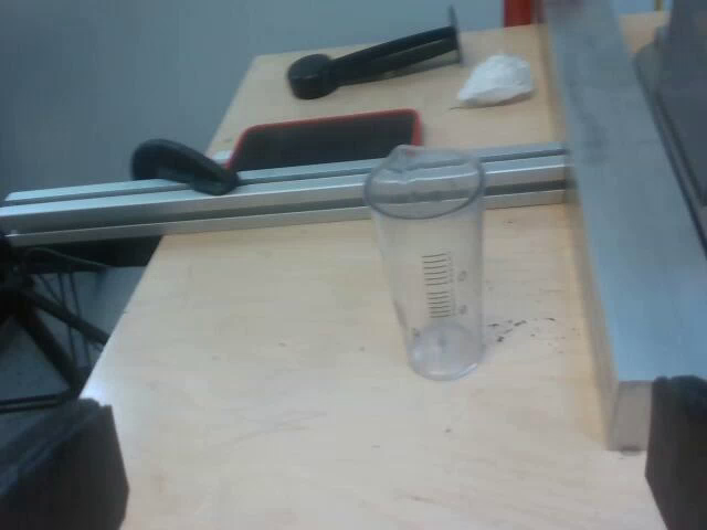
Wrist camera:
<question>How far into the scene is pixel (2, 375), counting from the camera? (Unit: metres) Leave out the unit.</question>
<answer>1.358</answer>
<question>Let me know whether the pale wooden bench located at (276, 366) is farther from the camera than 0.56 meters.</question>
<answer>nope</answer>
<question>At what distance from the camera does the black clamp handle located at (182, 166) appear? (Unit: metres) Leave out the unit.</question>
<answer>0.463</answer>
